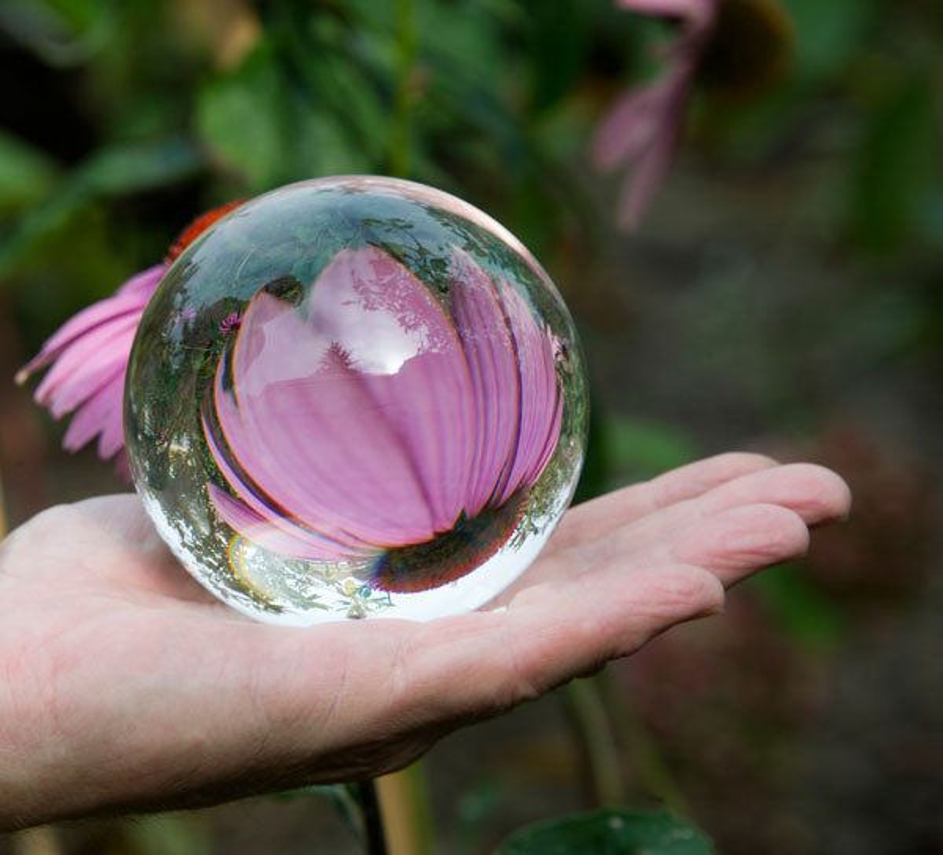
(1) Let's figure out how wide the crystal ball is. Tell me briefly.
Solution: The crystal ball is approximately 0.080 metres in width.
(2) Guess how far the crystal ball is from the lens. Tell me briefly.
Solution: Along the camera's viewing axis, the crystal ball is 0.286 metres out.
